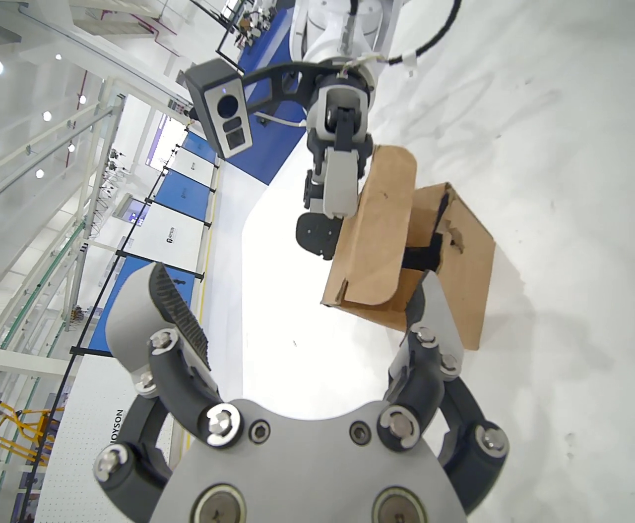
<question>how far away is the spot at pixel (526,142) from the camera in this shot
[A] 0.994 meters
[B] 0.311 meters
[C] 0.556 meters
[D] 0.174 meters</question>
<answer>D</answer>
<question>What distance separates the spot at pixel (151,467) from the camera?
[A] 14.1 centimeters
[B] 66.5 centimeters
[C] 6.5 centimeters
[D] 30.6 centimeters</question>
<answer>C</answer>
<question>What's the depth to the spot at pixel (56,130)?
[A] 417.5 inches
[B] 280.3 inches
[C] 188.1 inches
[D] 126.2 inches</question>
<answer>C</answer>
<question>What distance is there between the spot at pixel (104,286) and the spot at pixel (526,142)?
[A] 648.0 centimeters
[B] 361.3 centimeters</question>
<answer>B</answer>
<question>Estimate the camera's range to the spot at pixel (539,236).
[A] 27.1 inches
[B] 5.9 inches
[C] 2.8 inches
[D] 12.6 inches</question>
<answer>B</answer>
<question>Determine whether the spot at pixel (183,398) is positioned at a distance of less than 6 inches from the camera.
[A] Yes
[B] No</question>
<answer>A</answer>
